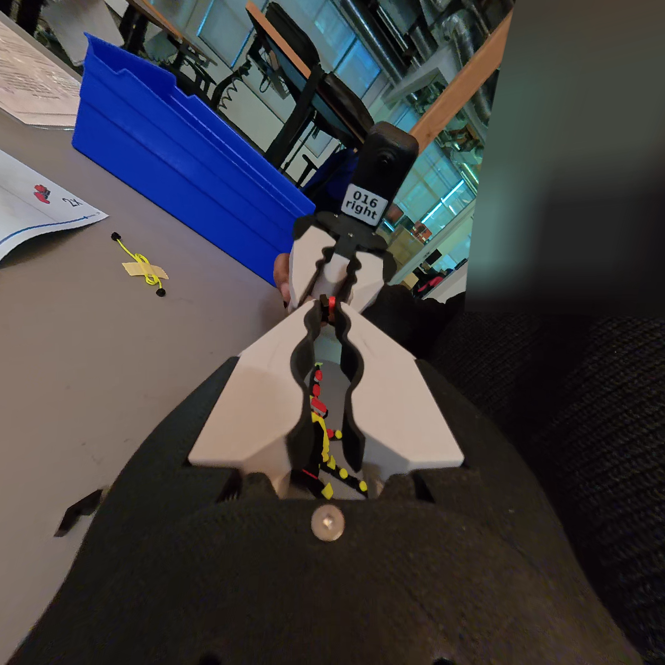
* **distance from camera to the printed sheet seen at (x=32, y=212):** 196 mm.
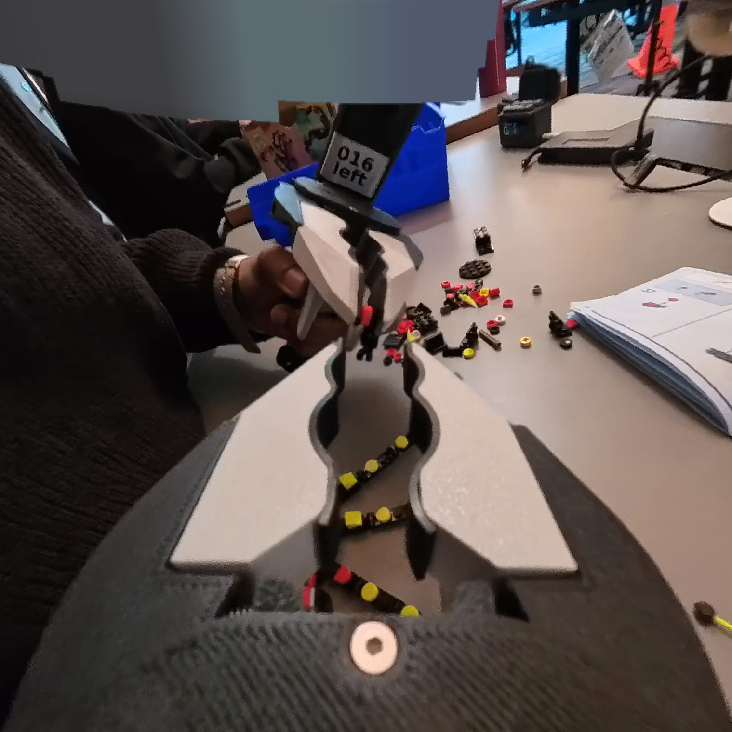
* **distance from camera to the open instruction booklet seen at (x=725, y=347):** 213 mm.
